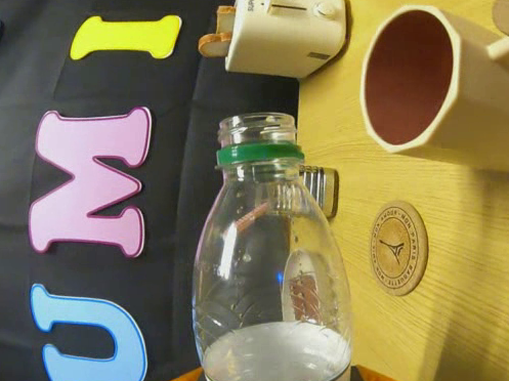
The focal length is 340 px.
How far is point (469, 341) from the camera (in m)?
0.202
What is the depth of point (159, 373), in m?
0.651
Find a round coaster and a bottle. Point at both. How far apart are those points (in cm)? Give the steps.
Round coaster: pixel (397, 236), depth: about 30.0 cm
Bottle: pixel (270, 292), depth: about 10.2 cm
Gap in the image plane: about 10.9 cm
Depth gap = 30.0 - 10.2 = 19.8 cm
Straight-line distance = sqrt(gap in the image plane^2 + depth gap^2) = sqrt(10.9^2 + 19.8^2) = 22.6 cm
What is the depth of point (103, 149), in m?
0.600
